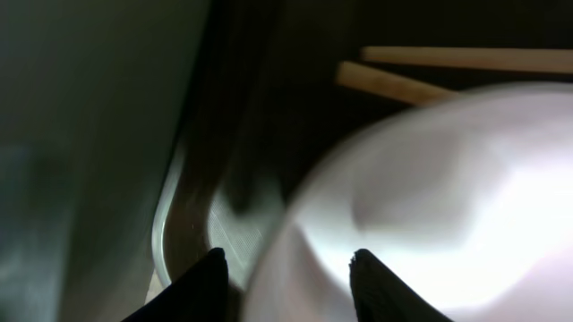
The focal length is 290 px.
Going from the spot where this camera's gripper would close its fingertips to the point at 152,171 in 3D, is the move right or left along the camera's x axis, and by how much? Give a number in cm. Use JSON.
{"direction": "left", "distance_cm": 4.8}

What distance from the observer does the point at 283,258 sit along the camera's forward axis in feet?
0.387

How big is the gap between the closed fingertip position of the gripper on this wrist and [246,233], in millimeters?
25

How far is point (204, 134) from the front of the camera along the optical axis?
10.2cm

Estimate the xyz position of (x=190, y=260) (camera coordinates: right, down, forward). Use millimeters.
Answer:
(-40, 40, 117)

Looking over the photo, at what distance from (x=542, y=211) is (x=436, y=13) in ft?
0.293

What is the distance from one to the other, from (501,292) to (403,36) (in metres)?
0.117

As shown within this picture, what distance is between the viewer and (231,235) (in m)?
0.114

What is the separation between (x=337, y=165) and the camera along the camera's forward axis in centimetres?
10.7

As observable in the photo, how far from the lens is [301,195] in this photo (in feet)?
0.361

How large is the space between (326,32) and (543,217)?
4.46 inches

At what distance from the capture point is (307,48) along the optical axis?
95 mm

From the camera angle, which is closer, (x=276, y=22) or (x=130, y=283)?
(x=276, y=22)

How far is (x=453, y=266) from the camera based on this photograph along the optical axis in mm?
122

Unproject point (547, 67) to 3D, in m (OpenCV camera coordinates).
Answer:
(0.088, -0.032, 0.098)

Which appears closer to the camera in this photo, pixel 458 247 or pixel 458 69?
pixel 458 69

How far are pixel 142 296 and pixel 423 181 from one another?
126 millimetres

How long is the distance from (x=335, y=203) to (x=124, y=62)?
85 millimetres

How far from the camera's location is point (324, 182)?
10.9 centimetres

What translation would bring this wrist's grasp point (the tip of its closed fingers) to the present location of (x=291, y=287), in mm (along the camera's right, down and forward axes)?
(2, 19, 27)

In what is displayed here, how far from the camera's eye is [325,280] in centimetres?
12.2

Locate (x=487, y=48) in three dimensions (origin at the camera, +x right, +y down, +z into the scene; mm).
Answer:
(66, -38, 96)

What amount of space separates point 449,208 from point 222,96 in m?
0.096

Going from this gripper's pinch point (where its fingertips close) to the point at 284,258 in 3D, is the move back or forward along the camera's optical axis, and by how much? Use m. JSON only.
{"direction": "forward", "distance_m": 0.023}
